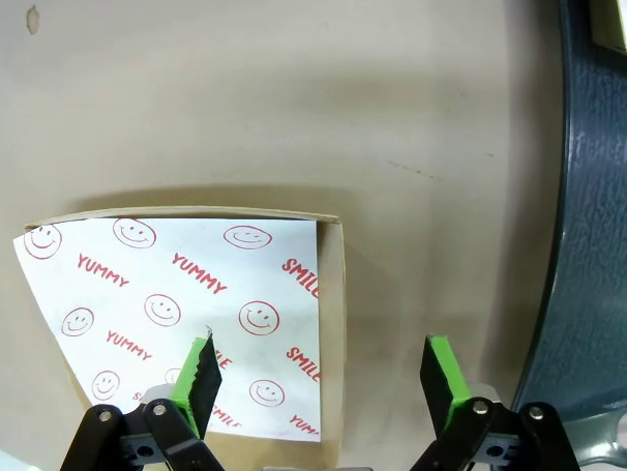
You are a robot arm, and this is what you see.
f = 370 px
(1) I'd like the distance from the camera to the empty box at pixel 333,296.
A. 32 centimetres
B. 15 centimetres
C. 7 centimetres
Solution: B
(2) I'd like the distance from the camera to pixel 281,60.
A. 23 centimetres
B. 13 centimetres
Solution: B
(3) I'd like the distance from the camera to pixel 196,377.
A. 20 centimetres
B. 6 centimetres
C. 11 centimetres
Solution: C
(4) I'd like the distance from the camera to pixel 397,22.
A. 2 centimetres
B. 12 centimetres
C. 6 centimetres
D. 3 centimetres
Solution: B
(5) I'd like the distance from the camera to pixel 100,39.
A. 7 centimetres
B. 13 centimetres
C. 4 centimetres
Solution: B
